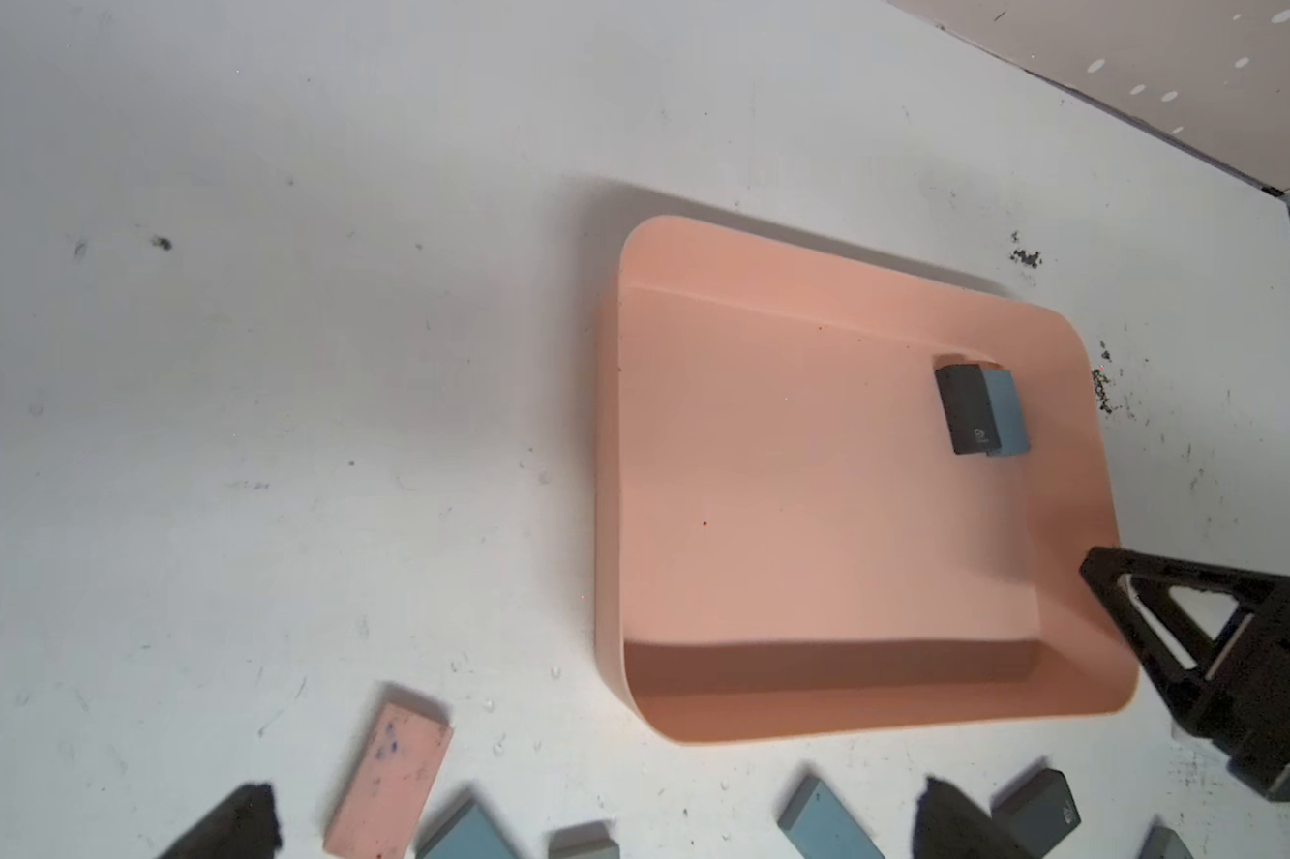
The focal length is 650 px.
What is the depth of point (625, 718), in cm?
25.5
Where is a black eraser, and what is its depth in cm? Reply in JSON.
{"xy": [957, 378], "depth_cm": 34.5}
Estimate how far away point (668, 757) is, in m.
0.258
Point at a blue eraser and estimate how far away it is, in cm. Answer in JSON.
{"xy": [822, 830], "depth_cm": 26.6}
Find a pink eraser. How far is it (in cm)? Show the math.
Pixel: (376, 817)
Endpoints: (354, 774), (424, 806)
Span in pixels = √((424 − 354)² + (806 − 774)²) = 77 px
Real span ≈ 2.4 cm
Depth = focal length × real span ÷ span in pixels = 650 × 2.4 ÷ 77 = 20.3 cm
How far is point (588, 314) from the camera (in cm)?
28.4
